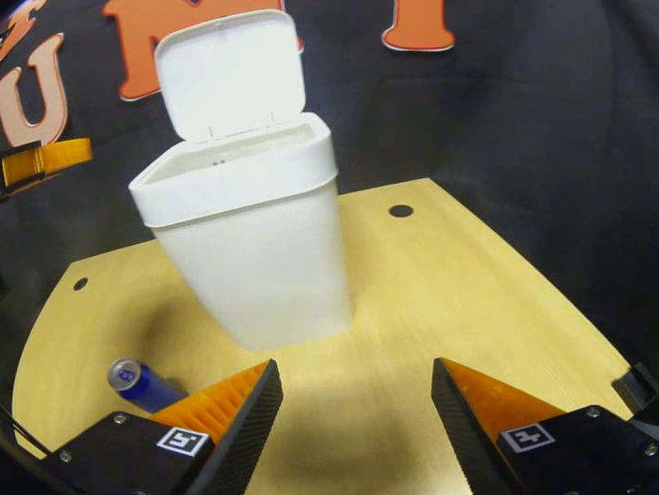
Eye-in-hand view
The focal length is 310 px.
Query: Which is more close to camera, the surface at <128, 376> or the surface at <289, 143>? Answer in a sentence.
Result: The surface at <128, 376> is closer.
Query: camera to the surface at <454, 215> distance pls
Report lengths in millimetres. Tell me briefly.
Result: 566mm.
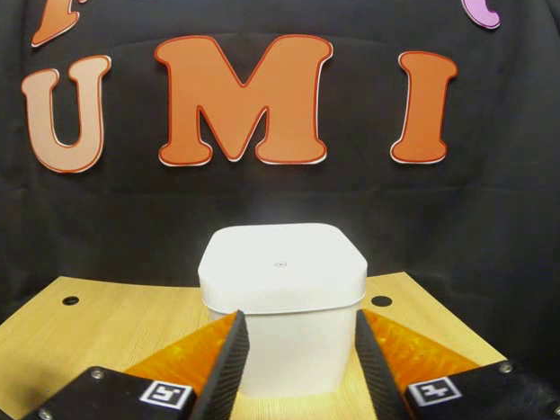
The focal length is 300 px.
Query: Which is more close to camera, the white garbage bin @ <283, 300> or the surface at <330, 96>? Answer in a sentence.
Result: The white garbage bin @ <283, 300> is closer.
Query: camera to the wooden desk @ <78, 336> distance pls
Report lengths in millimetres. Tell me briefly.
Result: 443mm.
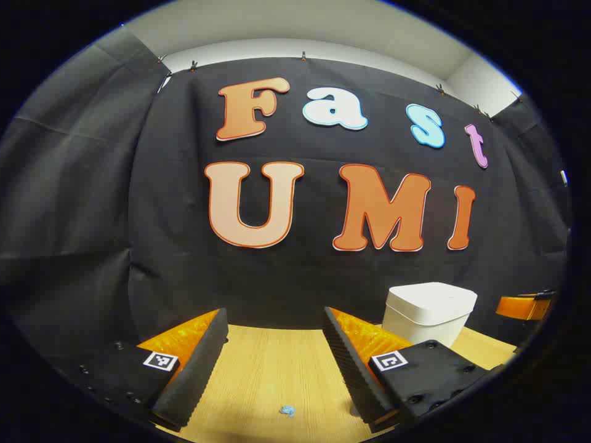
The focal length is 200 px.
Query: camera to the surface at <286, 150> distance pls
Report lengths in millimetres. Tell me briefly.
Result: 617mm.
